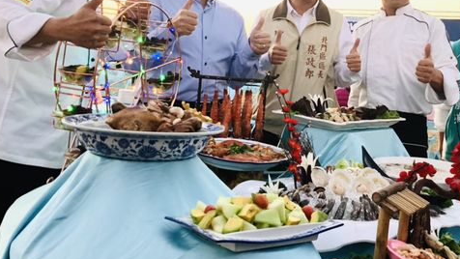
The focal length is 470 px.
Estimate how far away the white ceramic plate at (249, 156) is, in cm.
198.9
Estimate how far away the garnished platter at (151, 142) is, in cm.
113.9
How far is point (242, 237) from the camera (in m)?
1.022
